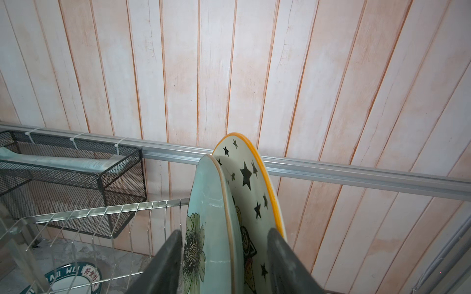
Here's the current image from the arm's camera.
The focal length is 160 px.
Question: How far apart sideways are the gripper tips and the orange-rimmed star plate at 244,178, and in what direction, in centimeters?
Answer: right: 1.7 centimeters

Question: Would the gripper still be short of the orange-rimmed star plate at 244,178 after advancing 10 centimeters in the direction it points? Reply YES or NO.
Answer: NO

